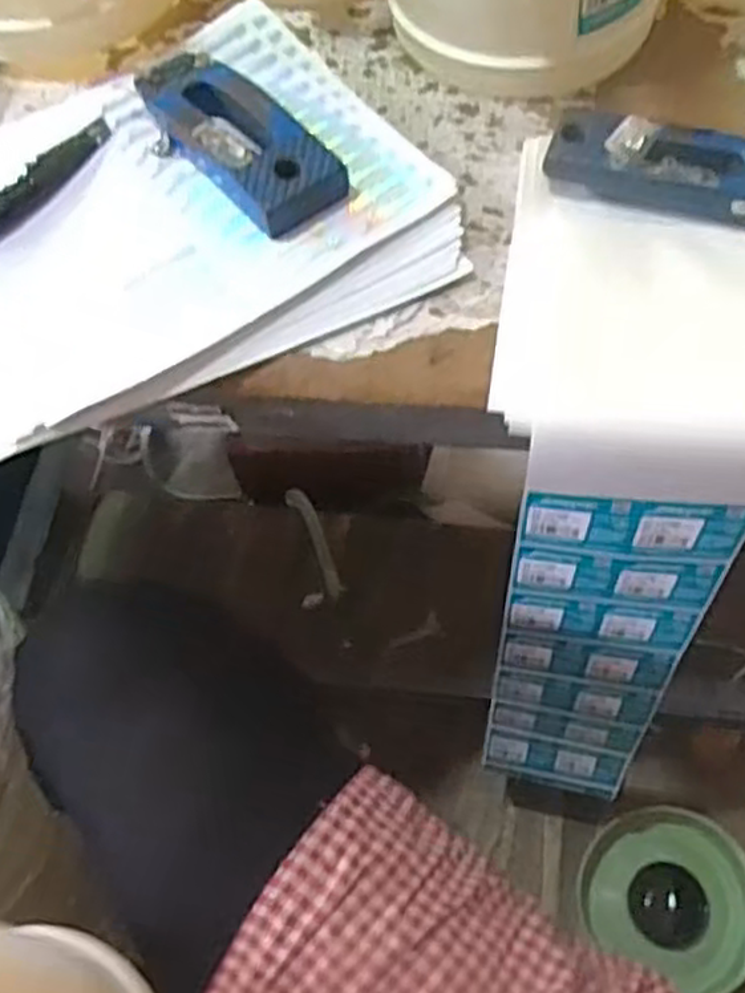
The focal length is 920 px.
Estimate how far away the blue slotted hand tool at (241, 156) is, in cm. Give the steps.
Opposite edges: (156, 66), (321, 213)
True span parallel to the image plane ≈ 11.6 cm
Span in the image = √((321 - 156)² + (213 - 66)²) = 221 px
Distance from the camera = focal length × true span / span in the image = 920 × 11.6 / 221 = 48.3 cm
